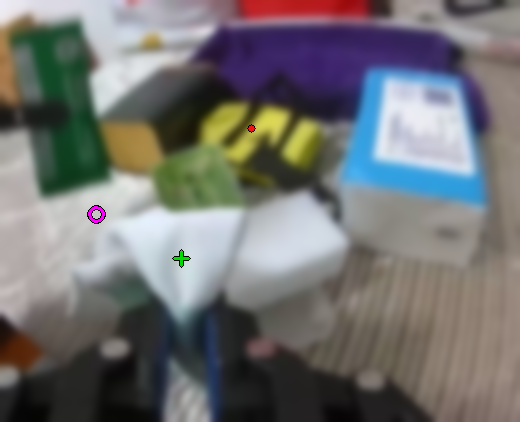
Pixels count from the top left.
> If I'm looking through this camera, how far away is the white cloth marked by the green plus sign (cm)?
10.6 cm
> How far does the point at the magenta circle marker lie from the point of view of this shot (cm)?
29.4 cm
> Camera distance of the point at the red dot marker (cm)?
31.5 cm
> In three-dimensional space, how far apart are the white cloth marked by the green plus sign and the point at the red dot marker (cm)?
22.7 cm
